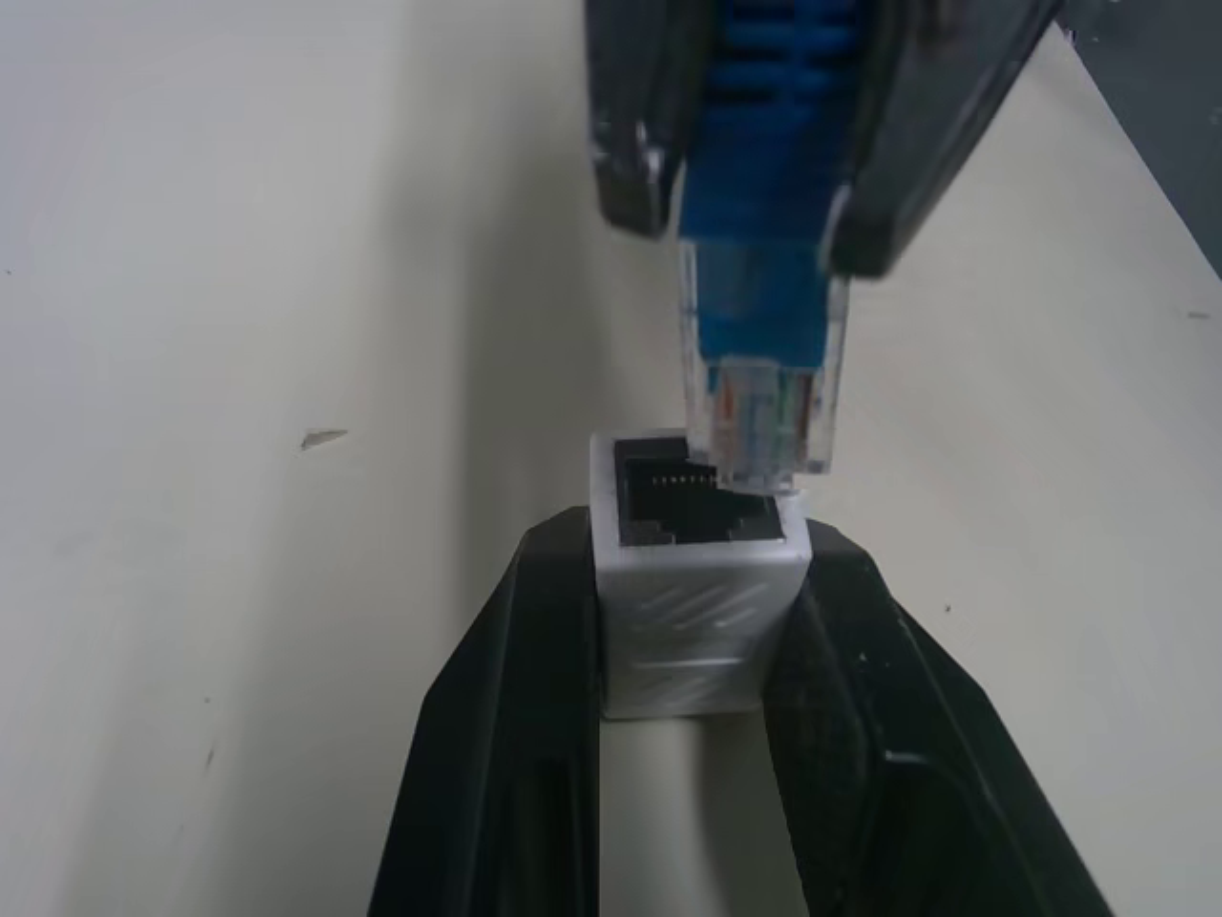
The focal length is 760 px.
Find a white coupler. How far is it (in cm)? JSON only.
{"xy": [695, 579], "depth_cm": 7.1}
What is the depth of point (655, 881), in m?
0.085
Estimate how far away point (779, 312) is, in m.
0.060
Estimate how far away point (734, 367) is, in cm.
6.3
